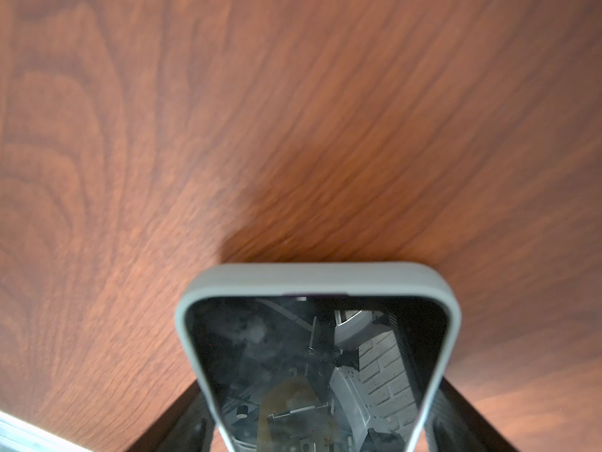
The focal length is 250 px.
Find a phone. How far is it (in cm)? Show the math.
Pixel: (318, 347)
Edge pixels: (188, 357), (449, 357)
Apparent span = 449 - 188 = 261 px
Real span ~ 7.2 cm
Distance from the camera = focal length * real span / apparent span = 250 * 7.2 / 261 = 6.9 cm
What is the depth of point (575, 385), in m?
0.089
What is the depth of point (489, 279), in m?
0.070
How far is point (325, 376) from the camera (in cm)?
7.4
